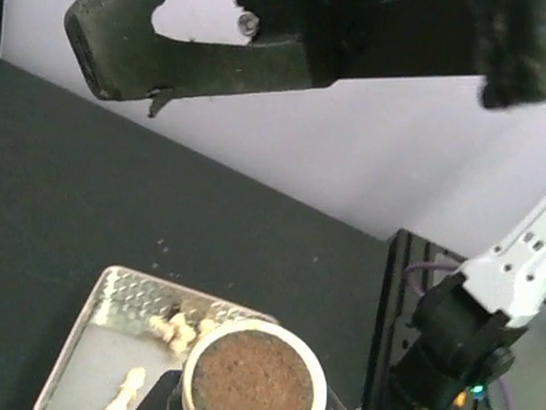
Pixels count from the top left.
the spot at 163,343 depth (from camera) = 50.2 cm
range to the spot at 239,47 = 11.2 cm
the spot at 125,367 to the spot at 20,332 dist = 9.6 cm
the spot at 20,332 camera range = 45.7 cm
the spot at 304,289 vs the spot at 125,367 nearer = the spot at 125,367
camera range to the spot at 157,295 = 50.7 cm
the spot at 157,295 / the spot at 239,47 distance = 42.4 cm
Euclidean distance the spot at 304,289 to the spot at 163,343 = 20.0 cm
